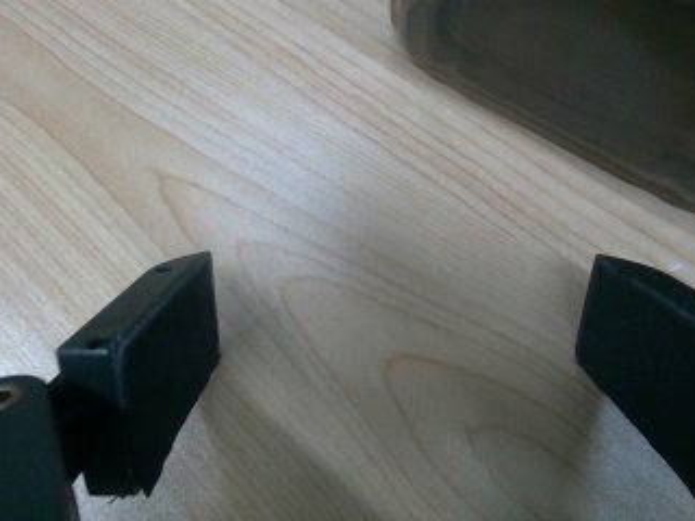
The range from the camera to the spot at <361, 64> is 0.14 meters.
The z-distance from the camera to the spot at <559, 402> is 0.10 meters.
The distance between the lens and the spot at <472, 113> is 0.13 meters.
